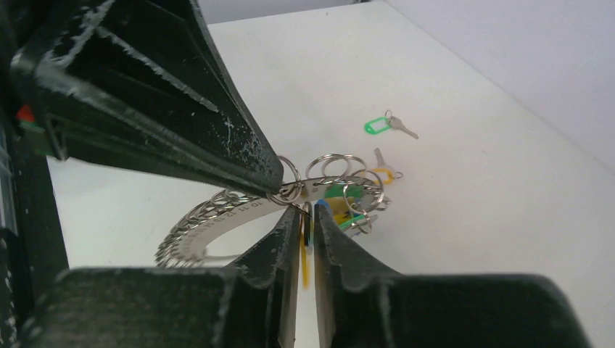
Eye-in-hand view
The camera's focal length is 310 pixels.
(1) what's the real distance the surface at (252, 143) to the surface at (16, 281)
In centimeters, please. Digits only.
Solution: 29.4
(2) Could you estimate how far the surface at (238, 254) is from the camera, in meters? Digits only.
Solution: 0.313
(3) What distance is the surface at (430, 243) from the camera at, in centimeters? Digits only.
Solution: 35.6
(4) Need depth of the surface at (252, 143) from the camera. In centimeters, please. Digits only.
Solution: 12.7
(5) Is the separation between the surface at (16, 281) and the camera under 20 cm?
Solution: no
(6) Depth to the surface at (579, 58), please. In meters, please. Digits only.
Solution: 0.473
